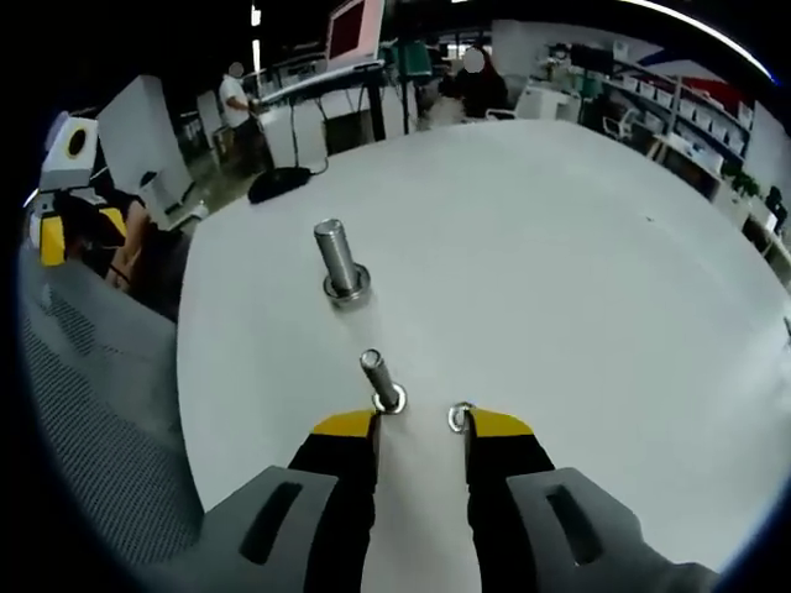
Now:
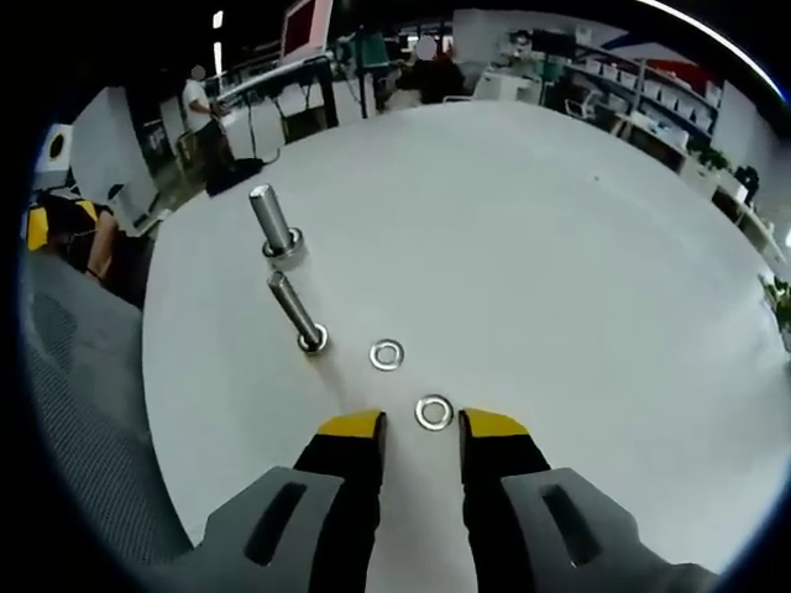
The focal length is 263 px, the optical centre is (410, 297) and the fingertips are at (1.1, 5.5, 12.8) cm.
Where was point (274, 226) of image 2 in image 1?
[342, 266]
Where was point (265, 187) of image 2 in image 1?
[334, 224]
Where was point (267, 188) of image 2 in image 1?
[337, 226]
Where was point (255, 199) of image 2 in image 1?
[321, 236]
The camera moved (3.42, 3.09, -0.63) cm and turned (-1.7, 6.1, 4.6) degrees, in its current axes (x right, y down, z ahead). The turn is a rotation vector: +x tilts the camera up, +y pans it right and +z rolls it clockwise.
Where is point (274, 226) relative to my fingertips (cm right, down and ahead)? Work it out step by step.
In image 1: (342, 266)
Lens distortion: too large to triangulate
Estimated depth ≈ 16.9 cm
Right of the camera ≈ -9.9 cm
Down from the camera ≈ -5.2 cm
From the fingertips = (right, down, depth) − fingertips = (-9.9, -5.2, 16.9) − (1.1, 5.5, 12.8) = (-11.0, -10.7, 4.1) cm
Would the fingertips close on that exact spot? no
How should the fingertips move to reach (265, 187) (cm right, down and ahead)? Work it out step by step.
In image 1: (334, 224)
Lens distortion: too large to triangulate
Estimated depth ≈ 15.1 cm
Right of the camera ≈ -10.2 cm
Down from the camera ≈ -7.7 cm
From the fingertips = (right, down, depth) − fingertips = (-10.2, -7.7, 15.1) − (1.1, 5.5, 12.8) = (-11.3, -13.2, 2.3) cm
Would the fingertips close on that exact spot? no
